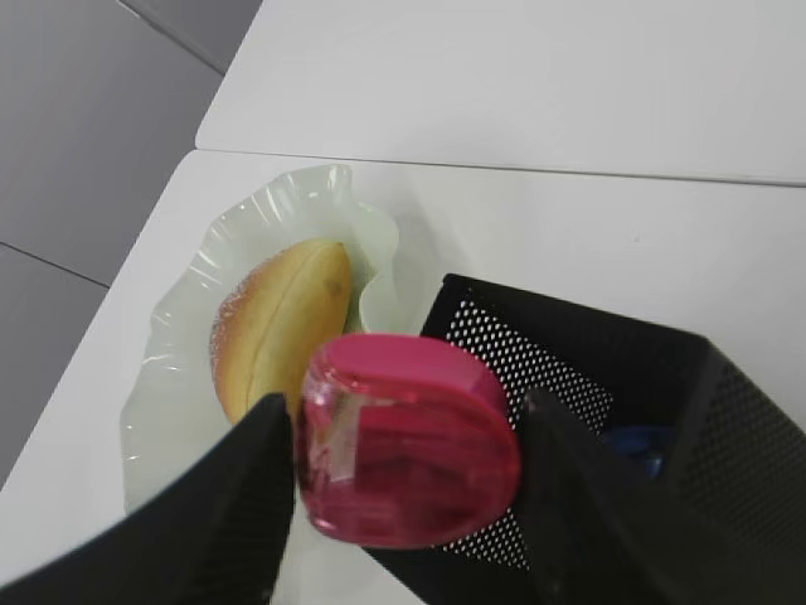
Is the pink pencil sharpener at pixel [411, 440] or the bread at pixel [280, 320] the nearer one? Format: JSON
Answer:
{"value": "pink pencil sharpener"}
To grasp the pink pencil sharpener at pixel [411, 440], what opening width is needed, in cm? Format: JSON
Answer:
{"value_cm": 3.9}
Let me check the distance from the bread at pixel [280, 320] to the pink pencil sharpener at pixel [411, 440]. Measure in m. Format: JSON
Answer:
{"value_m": 0.230}
